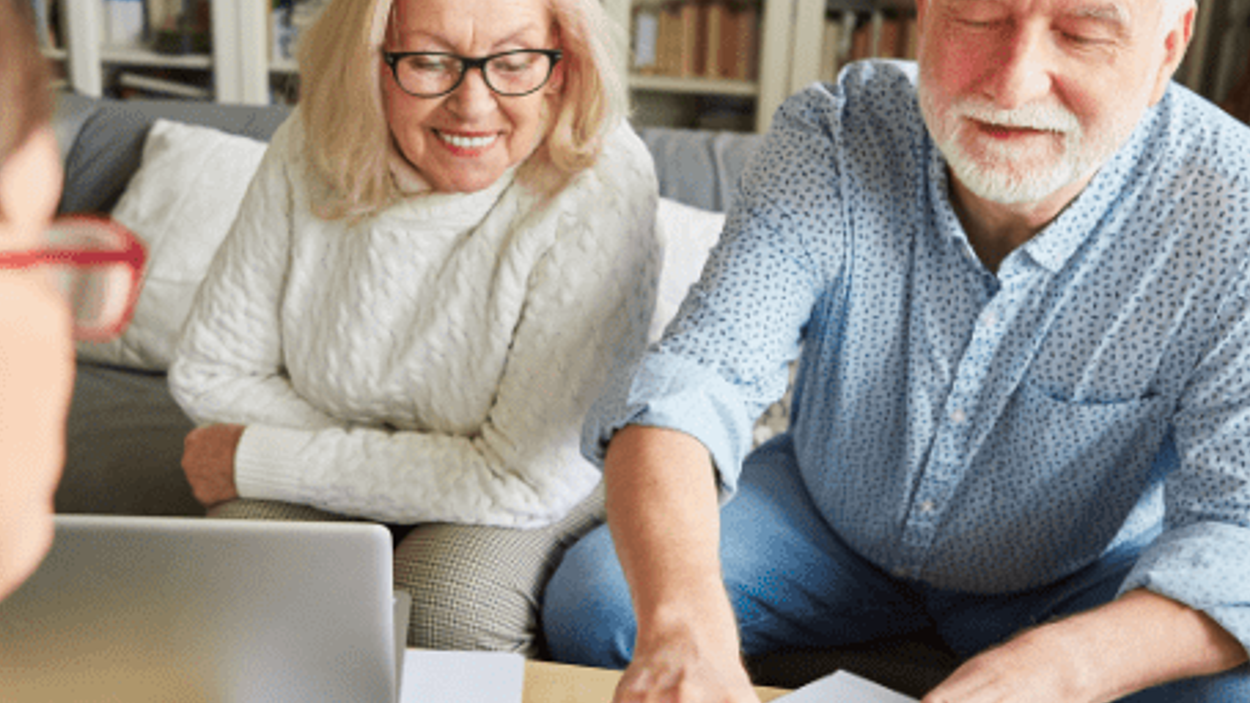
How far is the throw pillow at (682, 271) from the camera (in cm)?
190.5
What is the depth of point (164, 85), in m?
3.832
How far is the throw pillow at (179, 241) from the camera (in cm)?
213.1
